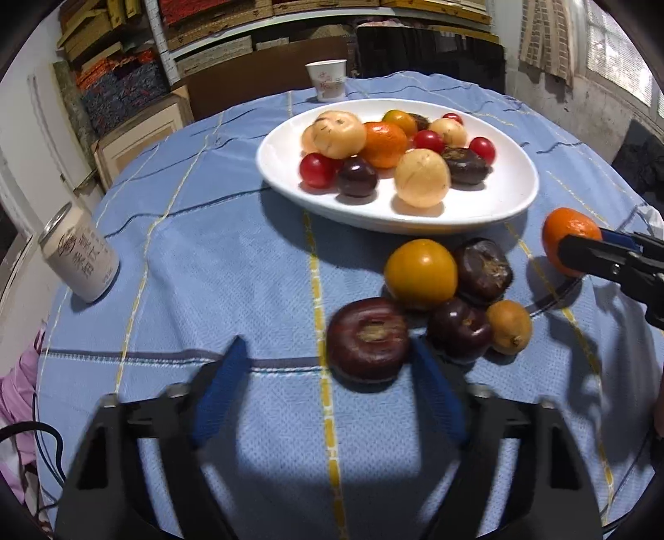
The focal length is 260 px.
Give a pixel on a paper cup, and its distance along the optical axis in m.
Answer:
(327,81), 0.370 m

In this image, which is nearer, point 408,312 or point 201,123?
point 408,312

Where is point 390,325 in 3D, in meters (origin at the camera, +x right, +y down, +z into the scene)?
(0.028, 0.023, 0.111)

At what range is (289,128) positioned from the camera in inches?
9.49

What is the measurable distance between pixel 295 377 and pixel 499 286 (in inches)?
4.67

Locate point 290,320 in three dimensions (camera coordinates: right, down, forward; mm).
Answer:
(-21, 26, 142)

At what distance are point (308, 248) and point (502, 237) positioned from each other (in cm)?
14.5

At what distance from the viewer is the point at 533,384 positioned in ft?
0.307

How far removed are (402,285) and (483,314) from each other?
0.140ft

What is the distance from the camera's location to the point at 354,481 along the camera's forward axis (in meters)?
0.086

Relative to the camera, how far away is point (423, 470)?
0.274 ft

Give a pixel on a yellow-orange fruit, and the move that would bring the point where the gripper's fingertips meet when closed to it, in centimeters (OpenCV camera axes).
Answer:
(421,270), offset (4.3, -3.7, -1.8)

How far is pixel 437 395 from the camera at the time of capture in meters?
0.080

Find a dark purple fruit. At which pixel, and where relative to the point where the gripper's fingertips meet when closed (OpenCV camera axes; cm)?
(369, 338), offset (1.8, -0.7, -2.2)

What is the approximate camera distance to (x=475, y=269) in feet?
0.397

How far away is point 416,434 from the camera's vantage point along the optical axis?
9.5 centimetres

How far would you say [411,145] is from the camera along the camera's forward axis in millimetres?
214

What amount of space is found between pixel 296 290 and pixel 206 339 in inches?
2.44

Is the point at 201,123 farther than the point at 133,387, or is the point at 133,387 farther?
the point at 201,123

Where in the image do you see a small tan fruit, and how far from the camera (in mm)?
(510,327), 96 mm

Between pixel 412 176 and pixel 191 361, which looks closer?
pixel 191 361

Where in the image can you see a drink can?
(79, 257)
